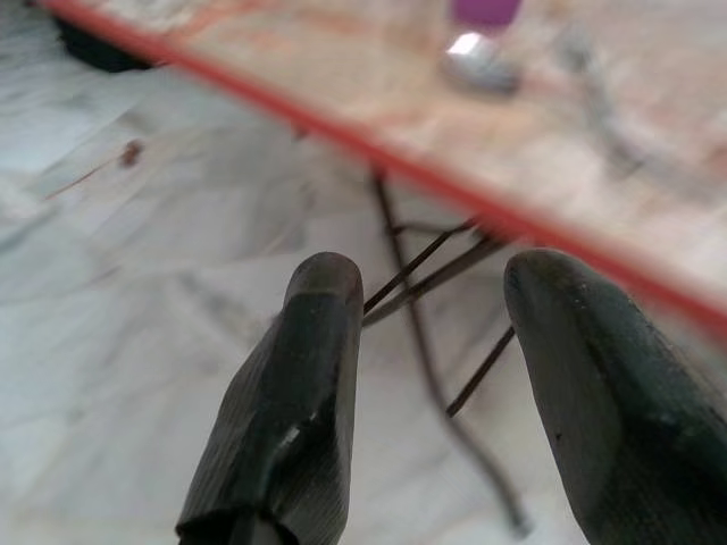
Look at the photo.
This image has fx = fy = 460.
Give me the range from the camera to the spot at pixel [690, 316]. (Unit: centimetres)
About 18.0 cm.
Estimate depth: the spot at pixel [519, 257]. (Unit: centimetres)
About 9.8 cm from the camera.
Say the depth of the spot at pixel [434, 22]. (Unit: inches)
Roughly 15.6 in from the viewpoint.
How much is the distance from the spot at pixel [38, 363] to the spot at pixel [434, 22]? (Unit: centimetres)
Approximately 98.0 cm.
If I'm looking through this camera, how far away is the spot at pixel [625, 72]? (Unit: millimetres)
349 mm.
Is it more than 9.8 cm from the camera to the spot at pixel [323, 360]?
No.
